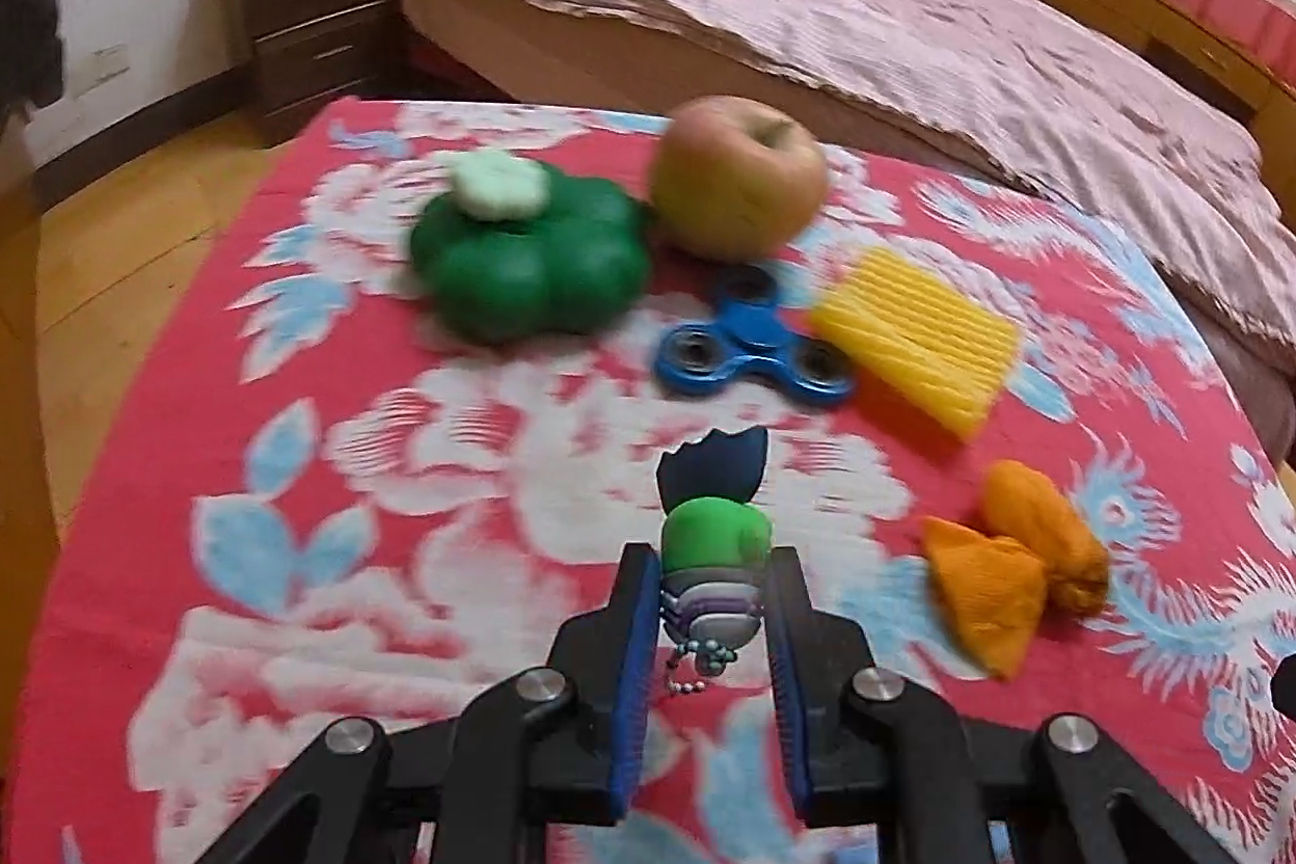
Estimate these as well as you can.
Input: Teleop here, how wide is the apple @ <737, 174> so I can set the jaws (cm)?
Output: Around 6.6 cm, I'd say.
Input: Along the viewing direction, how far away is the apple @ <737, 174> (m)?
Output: Close to 0.219 m.
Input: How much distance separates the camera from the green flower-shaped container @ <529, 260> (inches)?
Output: 8.1 in from the camera.
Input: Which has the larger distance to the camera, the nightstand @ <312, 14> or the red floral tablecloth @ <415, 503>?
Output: I'd go with the nightstand.
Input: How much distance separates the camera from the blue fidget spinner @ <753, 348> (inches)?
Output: I'd say 8.8 in.
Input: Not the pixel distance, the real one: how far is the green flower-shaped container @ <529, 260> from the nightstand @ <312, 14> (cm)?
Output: Looks like 140.4 cm.
